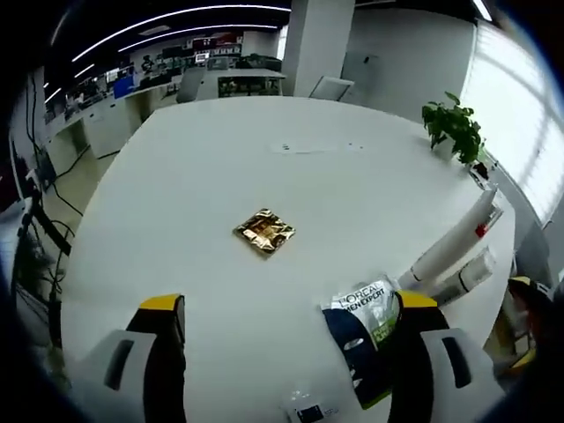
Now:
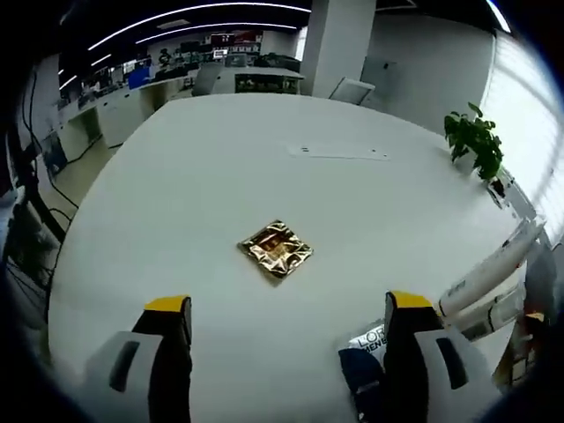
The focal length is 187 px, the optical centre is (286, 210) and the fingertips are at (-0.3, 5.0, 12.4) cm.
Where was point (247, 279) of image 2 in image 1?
[240, 257]
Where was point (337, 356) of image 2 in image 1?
[322, 315]
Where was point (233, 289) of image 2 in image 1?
[229, 266]
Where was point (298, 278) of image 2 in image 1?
[285, 252]
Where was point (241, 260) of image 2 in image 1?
[236, 242]
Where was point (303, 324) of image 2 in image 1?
[291, 290]
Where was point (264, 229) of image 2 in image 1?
[254, 216]
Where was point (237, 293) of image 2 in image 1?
[233, 269]
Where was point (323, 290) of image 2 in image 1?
[307, 261]
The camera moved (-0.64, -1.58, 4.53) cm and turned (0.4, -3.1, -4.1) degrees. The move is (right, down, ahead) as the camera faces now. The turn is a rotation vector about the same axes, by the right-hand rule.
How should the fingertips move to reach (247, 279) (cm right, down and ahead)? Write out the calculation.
In image 1: (240, 257)
Lens distortion: too large to triangulate
Depth ≈ 18.2 cm
Right of the camera ≈ -4.1 cm
Down from the camera ≈ 7.2 cm
From the fingertips = (right, down, depth) - fingertips = (-4.1, 7.2, 18.2) - (-0.3, 5.0, 12.4) = (-3.8, 2.2, 5.8) cm
Would closing now pinch that exact spot? no
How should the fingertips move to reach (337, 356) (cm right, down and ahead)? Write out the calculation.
In image 1: (322, 315)
Lens distortion: too large to triangulate
Depth ≈ 13.2 cm
Right of the camera ≈ 4.9 cm
Down from the camera ≈ 13.9 cm
From the fingertips = (right, down, depth) - fingertips = (4.9, 13.9, 13.2) - (-0.3, 5.0, 12.4) = (5.2, 8.9, 0.8) cm
Would closing now pinch that exact spot? no
